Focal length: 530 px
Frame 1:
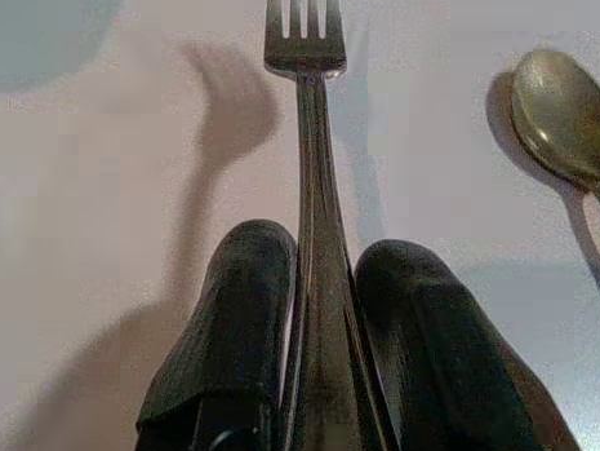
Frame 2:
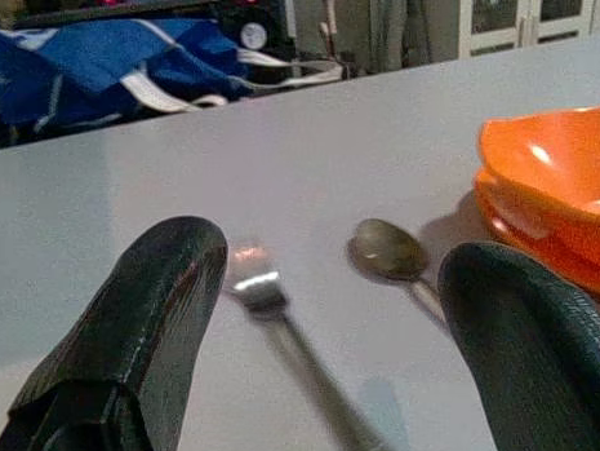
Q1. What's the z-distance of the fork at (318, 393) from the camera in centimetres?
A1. 22.9 cm.

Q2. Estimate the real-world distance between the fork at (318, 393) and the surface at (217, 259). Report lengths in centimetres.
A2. 14.9 cm.

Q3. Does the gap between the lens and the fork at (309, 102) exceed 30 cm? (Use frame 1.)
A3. Nope.

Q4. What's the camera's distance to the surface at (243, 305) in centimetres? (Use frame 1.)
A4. 7.0 cm.

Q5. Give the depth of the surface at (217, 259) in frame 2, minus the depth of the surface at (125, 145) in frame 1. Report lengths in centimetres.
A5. -5.9 cm.

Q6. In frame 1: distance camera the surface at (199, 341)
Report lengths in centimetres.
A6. 6.7 cm.

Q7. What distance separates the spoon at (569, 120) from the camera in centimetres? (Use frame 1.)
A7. 16.9 cm.

